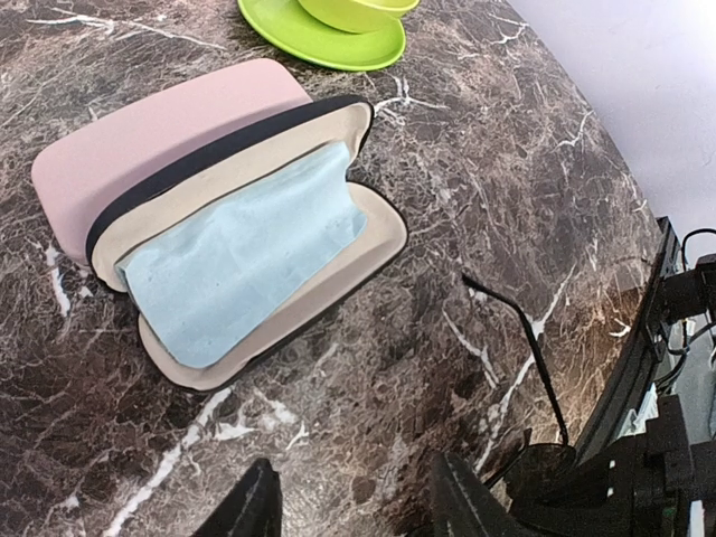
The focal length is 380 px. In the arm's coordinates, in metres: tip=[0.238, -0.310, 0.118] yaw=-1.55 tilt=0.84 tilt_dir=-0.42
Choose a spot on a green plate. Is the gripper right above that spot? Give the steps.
Green plate: at (282, 21)
Going straight down, the gripper lands at: (269, 434)
Offset right in the image ≈ -0.014 m, after correcting for the viewing angle (in raw pixels, the point is right of the landing spot)
Offset up in the image ≈ 0.293 m
Image right, in the arm's axes = (cos(yaw), sin(yaw)) = (cos(-1.55), sin(-1.55)) = (0.021, -1.000)
Image up, in the arm's axes = (-sin(yaw), cos(yaw)) = (1.000, 0.021)
Move = offset right * image right + offset up * image up = -0.014 * (0.021, -1.000) + 0.293 * (1.000, 0.021) = (0.293, 0.020) m
Goal = tip + move = (0.238, -0.310) + (0.293, 0.020) = (0.531, -0.290) m
Distance to move = sqrt(0.293^2 + 0.020^2) = 0.294 m
Lined up (within 0.02 m)? 0.294 >= 0.02, so no
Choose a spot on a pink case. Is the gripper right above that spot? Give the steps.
Pink case: at (103, 159)
Going straight down, the gripper lands at: (269, 434)
Offset right in the image ≈ -0.099 m
Offset up in the image ≈ 0.125 m
Image right, in the arm's axes = (cos(yaw), sin(yaw)) = (cos(-1.55), sin(-1.55)) = (0.021, -1.000)
Image up, in the arm's axes = (-sin(yaw), cos(yaw)) = (1.000, 0.021)
Move = offset right * image right + offset up * image up = -0.099 * (0.021, -1.000) + 0.125 * (1.000, 0.021) = (0.123, 0.102) m
Goal = tip + move = (0.238, -0.310) + (0.123, 0.102) = (0.361, -0.208) m
Distance to move = sqrt(0.123^2 + 0.102^2) = 0.160 m
Lined up (within 0.02 m)? 0.160 >= 0.02, so no
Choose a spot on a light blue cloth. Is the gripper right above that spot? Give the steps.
Light blue cloth: at (209, 279)
Going straight down, the gripper lands at: (269, 434)
Offset right in the image ≈ -0.035 m
Offset up in the image ≈ 0.075 m
Image right, in the arm's axes = (cos(yaw), sin(yaw)) = (cos(-1.55), sin(-1.55)) = (0.021, -1.000)
Image up, in the arm's axes = (-sin(yaw), cos(yaw)) = (1.000, 0.021)
Move = offset right * image right + offset up * image up = -0.035 * (0.021, -1.000) + 0.075 * (1.000, 0.021) = (0.074, 0.037) m
Goal = tip + move = (0.238, -0.310) + (0.074, 0.037) = (0.312, -0.273) m
Distance to move = sqrt(0.074^2 + 0.037^2) = 0.083 m
Lined up (within 0.02 m)? 0.083 >= 0.02, so no
